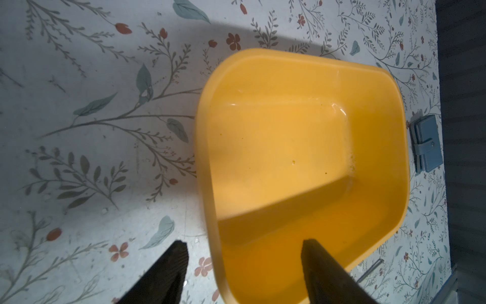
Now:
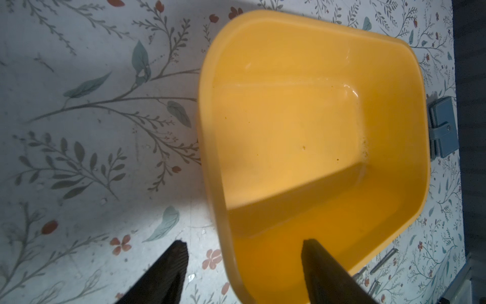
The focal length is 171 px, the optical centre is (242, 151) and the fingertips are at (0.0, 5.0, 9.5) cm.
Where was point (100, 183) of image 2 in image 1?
[102, 194]
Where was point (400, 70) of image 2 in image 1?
[382, 95]
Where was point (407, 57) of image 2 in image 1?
[388, 84]
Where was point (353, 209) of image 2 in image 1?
[338, 221]
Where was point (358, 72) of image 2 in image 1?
[345, 93]
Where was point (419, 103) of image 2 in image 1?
[400, 124]
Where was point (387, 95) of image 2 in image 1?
[371, 115]
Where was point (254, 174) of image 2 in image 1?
[245, 187]
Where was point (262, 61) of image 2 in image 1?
[255, 85]
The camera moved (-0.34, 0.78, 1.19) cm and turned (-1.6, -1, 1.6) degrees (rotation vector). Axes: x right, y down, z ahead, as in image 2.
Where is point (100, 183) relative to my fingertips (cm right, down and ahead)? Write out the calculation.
In image 1: (102, 194)
Lens distortion: small
With the camera's turn undone = (102, 194) rotated by (1.6, 1, -1.6) degrees = (109, 192)
Disparity in x = 109 - 100 = 9 px, too small to triangulate
Estimated depth ≈ 10.9 cm
Right of the camera = (x - centre x) · depth / focal length = (100 - 242) · 10.9 / 171 = -9.1 cm
Down from the camera = (y - centre y) · depth / focal length = (183 - 151) · 10.9 / 171 = 2.0 cm
From the fingertips = (right, down, depth) - fingertips = (-9.1, 2.0, 10.9) - (0.0, 5.0, 9.5) = (-9.1, -3.0, 1.4) cm
Between the fingers? no
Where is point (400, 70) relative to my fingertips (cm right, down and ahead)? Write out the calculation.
In image 1: (382, 95)
Lens distortion: small, but non-square pixels can throw off triangulation
Estimated depth ≈ 17.8 cm
Right of the camera ≈ 16.6 cm
Down from the camera ≈ -8.0 cm
From the fingertips = (right, down, depth) - fingertips = (16.6, -8.0, 17.8) - (0.0, 5.0, 9.5) = (16.6, -13.0, 8.3) cm
Between the fingers? no
